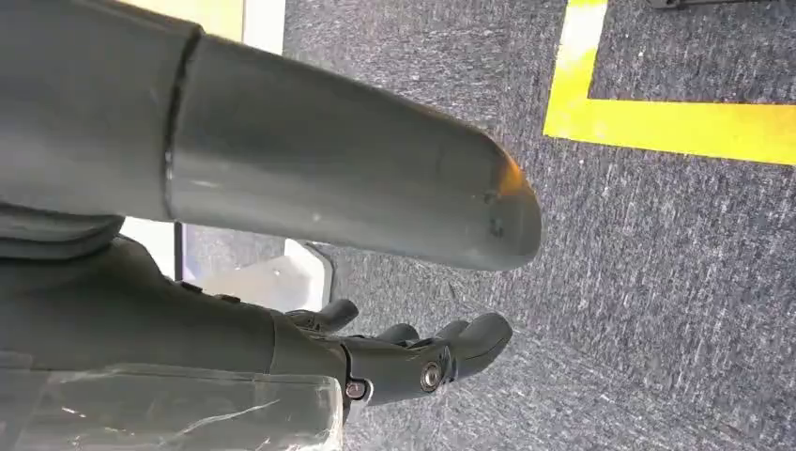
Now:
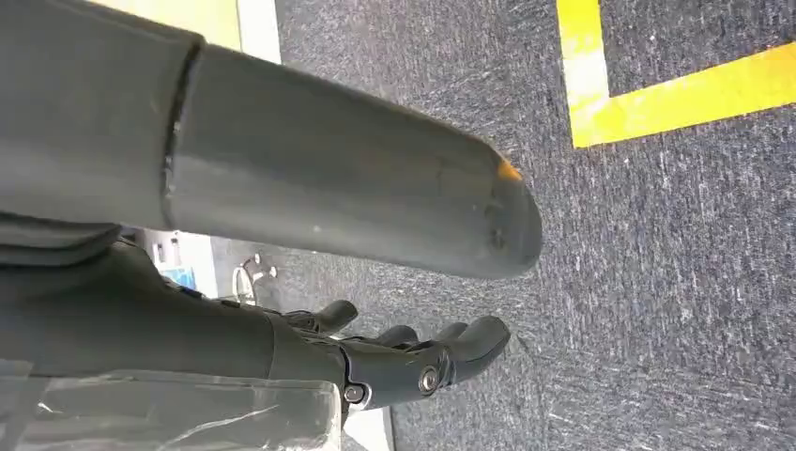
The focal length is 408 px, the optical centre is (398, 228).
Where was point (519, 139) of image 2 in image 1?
[499, 109]
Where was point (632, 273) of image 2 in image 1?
[554, 259]
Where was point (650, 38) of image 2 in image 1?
[639, 53]
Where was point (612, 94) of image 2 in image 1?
[590, 95]
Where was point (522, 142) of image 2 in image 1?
[501, 112]
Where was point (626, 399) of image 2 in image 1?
[518, 354]
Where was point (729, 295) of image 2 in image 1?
[619, 298]
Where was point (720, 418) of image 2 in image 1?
[579, 384]
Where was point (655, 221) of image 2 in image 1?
[586, 222]
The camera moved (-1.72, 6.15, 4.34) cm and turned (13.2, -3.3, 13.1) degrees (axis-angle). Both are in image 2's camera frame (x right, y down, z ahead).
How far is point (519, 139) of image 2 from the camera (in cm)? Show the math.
In image 1: (499, 109)
Lens distortion: small
Without the rotation = (499, 109) rotated by (-13.2, 3.3, -13.1) degrees = (501, 183)
Shift in y = 183 - 139 = 44 px
Pixels from centre = 183 - 228 = -45 px
Depth = (focal length * move down - pixels from centre * move ahead) / shift = (408 * 6.15 - (-45) * 4.34) / 44 = (2509.2 - (-195.3)) / 44 = 2704.5 / 44 = 61.5 cm
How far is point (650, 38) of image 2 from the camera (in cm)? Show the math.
In image 1: (639, 53)
Lens distortion: small
Without the rotation = (639, 53) rotated by (-13.2, 3.3, -13.1) degrees = (616, 103)
Shift in y = 103 - 38 = 65 px
Pixels from centre = 103 - 228 = -125 px
Depth = (focal length * move down - pixels from centre * move ahead) / shift = (408 * 6.15 - (-125) * 4.34) / 65 = (2509.2 - (-542.5)) / 65 = 3051.7 / 65 = 46.9 cm
